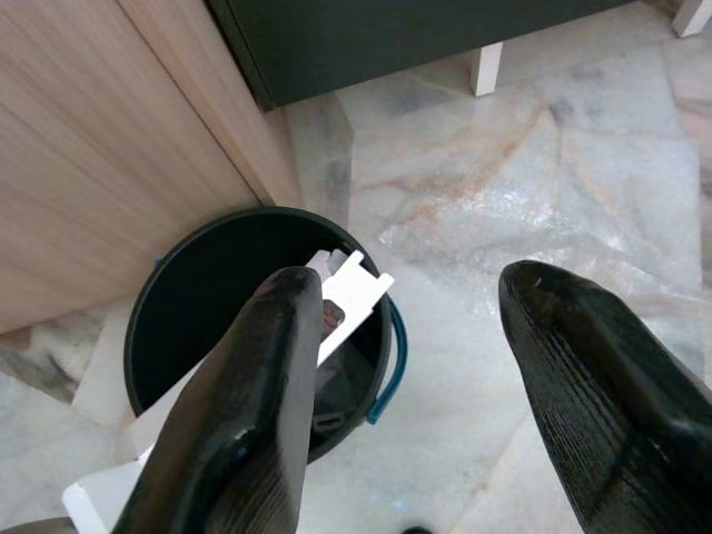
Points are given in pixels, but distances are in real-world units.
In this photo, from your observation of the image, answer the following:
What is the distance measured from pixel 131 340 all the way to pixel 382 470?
15.98 inches

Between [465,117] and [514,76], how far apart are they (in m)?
0.128

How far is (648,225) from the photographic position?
736 mm

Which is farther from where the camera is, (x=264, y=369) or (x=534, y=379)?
(x=534, y=379)

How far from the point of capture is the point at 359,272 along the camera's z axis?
484 millimetres

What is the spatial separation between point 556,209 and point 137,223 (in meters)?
0.651

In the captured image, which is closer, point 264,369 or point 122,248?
point 264,369

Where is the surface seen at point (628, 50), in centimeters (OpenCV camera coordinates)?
(51.9, -39.7, 84.4)

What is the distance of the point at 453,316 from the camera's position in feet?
2.412

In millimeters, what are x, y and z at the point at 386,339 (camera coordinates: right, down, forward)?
(35, 83, 478)

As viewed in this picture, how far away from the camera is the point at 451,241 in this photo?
776 mm

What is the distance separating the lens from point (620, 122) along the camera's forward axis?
79.9 centimetres

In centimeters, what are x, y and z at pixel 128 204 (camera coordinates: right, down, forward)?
(-26.4, -6.8, 53.2)

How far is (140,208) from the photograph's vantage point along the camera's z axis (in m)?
0.547

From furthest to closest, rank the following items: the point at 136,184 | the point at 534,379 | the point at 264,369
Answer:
the point at 136,184 → the point at 534,379 → the point at 264,369

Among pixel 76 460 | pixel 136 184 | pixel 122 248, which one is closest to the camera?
pixel 136 184

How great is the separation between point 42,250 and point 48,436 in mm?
399

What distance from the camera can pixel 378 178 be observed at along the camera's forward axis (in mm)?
838

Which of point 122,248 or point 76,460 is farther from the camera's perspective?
point 76,460

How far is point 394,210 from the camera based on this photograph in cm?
81.2

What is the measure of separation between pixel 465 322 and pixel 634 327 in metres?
0.685

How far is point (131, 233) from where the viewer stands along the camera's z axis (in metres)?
0.590

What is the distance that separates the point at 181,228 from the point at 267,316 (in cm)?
58.5
